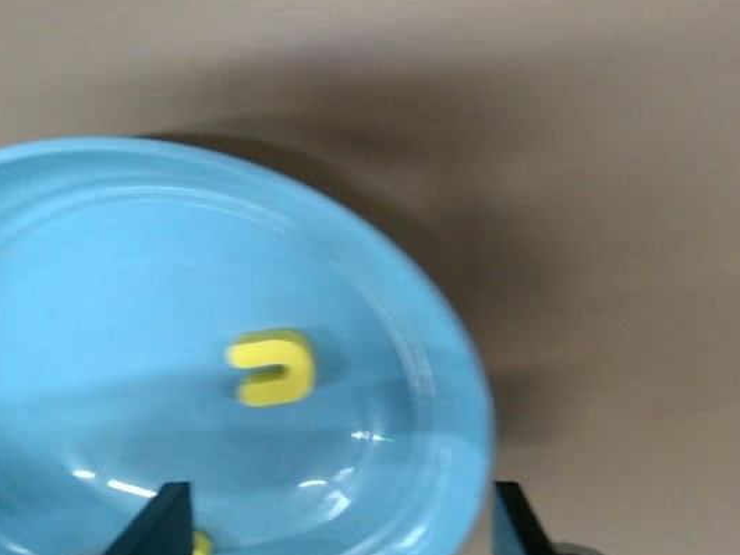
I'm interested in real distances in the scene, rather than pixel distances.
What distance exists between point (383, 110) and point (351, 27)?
2.3 cm

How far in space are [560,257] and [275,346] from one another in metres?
0.095

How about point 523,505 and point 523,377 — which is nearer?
point 523,505

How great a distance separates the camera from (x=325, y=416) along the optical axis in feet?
0.607

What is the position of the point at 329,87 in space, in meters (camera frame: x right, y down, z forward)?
(-0.011, -0.052, 0.150)

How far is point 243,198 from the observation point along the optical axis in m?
0.148

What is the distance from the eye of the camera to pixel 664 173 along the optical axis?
0.528 feet

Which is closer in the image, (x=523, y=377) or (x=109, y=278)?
(x=109, y=278)

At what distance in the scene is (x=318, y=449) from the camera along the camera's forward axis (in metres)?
0.191

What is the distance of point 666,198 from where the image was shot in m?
0.164

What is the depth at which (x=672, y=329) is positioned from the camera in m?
0.182

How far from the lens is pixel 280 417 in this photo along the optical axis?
186 millimetres

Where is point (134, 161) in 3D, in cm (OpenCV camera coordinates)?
(-5.9, -2.9, 13.6)

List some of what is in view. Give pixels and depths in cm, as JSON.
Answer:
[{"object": "blue plate", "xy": [53, 272], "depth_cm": 16.2}]

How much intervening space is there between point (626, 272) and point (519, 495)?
0.267ft

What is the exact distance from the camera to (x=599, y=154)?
0.158m

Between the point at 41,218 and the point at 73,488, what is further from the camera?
the point at 73,488

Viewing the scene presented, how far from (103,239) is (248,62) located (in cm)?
6.6
